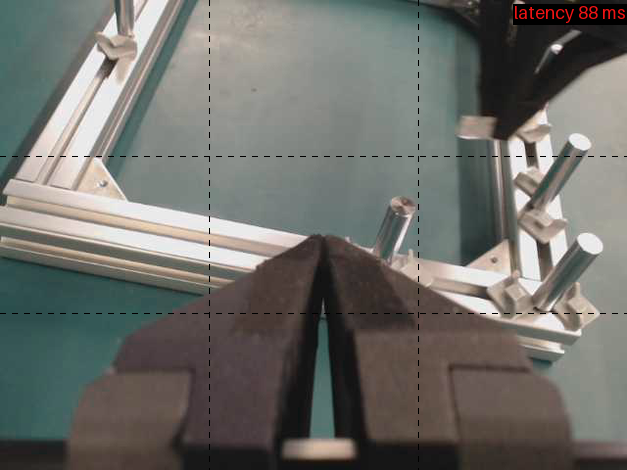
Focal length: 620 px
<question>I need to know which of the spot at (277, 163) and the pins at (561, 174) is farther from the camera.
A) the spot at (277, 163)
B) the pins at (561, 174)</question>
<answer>A</answer>
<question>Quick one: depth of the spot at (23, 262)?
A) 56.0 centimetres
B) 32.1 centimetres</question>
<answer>B</answer>
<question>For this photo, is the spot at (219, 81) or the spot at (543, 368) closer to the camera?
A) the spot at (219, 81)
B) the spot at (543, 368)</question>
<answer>B</answer>
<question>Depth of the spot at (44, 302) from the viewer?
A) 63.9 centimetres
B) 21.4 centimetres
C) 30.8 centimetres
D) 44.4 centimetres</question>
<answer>C</answer>
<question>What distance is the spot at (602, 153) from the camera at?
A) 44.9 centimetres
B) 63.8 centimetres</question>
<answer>A</answer>
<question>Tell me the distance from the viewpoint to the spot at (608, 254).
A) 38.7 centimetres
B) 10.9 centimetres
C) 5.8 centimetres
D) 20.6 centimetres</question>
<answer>A</answer>
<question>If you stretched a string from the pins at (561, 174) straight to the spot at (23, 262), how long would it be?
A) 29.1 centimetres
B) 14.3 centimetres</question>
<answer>A</answer>
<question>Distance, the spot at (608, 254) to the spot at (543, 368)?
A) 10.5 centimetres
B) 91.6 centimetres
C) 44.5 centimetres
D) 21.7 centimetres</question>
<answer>A</answer>
